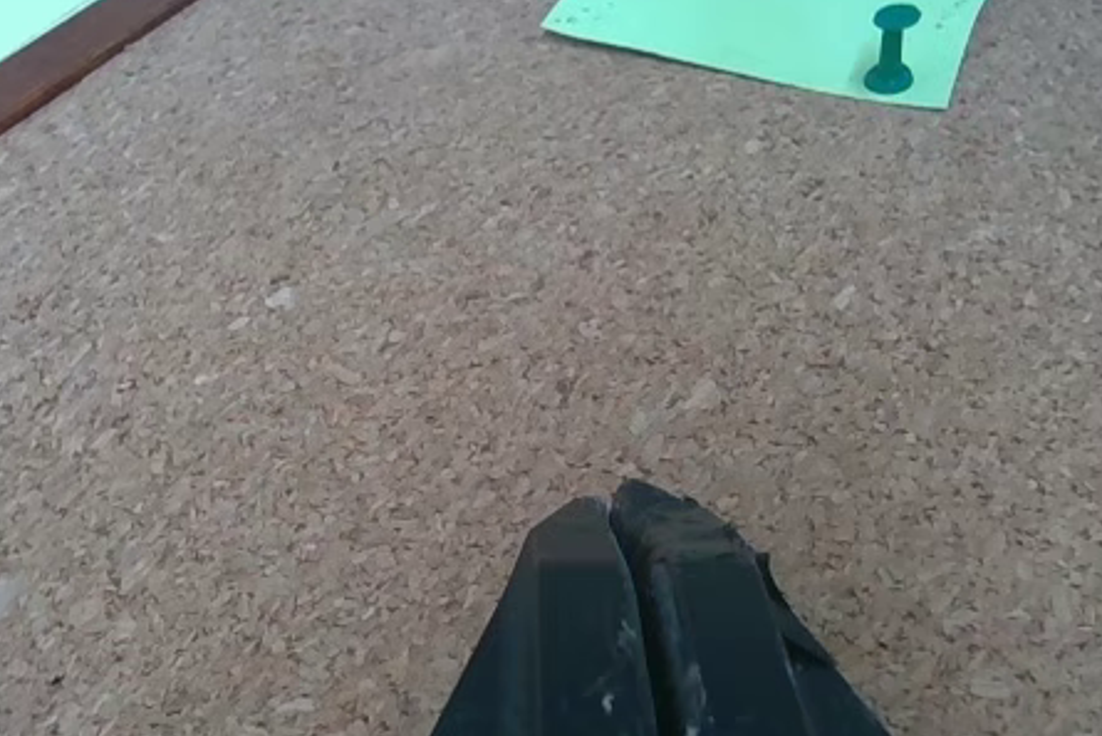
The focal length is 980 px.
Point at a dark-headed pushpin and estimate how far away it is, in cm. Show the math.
Pixel: (892, 78)
Opposite edges: (887, 95), (897, 7)
Apparent span = √((897 − 887)² + (95 − 7)²) = 89 px
Actual span ≈ 1.3 cm
Depth = focal length × actual span ÷ apparent span = 980 × 1.3 ÷ 89 = 14.3 cm
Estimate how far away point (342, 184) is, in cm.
15.4
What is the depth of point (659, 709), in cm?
6.6
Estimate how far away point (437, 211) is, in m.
0.147
